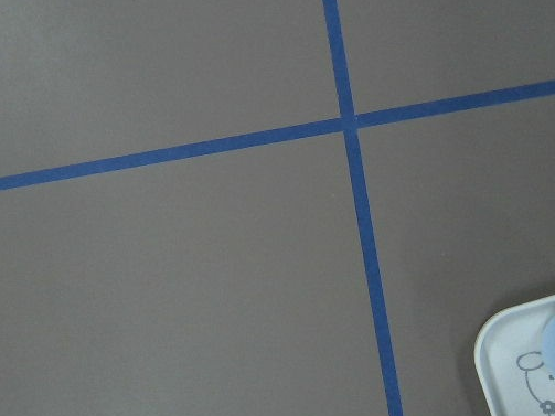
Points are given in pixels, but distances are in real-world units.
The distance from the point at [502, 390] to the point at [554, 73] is 8.8 inches.
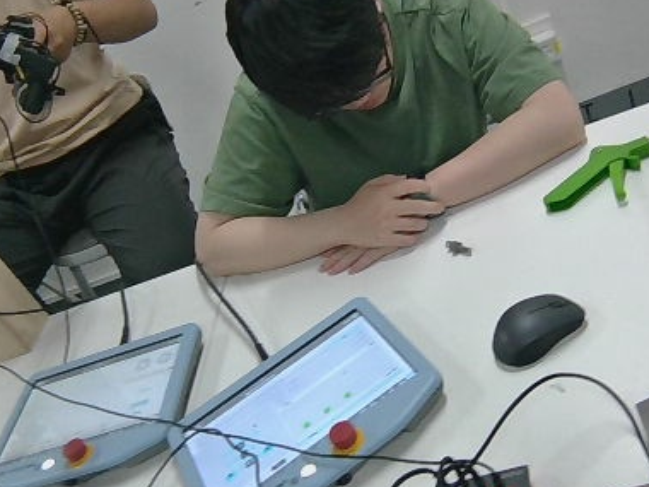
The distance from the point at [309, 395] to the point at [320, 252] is 11.8 inches.
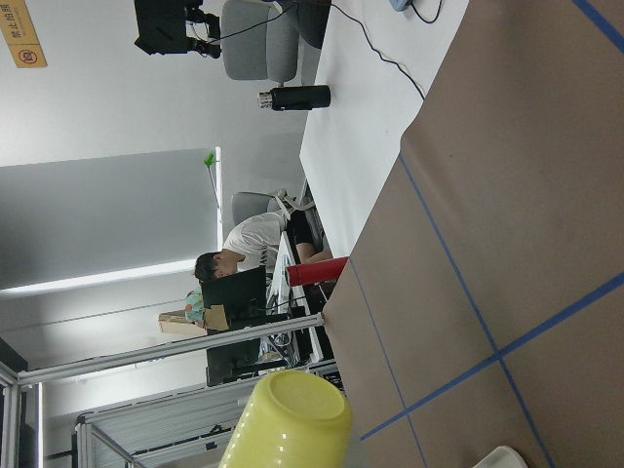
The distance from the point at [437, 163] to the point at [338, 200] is 30.3 inches.
